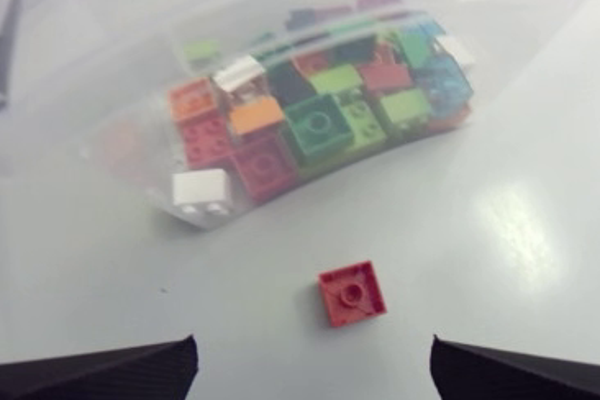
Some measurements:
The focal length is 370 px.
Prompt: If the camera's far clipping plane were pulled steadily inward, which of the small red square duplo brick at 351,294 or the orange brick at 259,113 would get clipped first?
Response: the small red square duplo brick

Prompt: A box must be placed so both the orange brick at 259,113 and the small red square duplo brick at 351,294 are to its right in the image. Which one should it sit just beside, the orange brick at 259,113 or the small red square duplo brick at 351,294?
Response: the orange brick

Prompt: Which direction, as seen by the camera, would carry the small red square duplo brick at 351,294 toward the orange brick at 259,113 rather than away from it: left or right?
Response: left

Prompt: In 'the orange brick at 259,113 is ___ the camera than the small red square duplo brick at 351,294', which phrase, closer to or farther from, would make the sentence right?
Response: closer to

